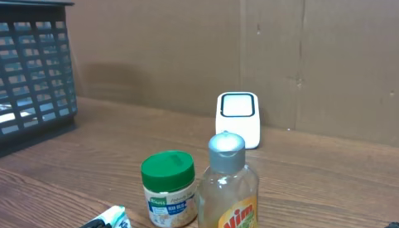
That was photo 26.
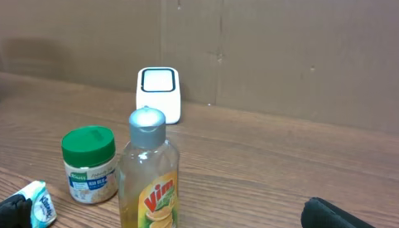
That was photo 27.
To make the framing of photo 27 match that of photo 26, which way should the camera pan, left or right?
left
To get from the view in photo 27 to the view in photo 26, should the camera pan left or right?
left
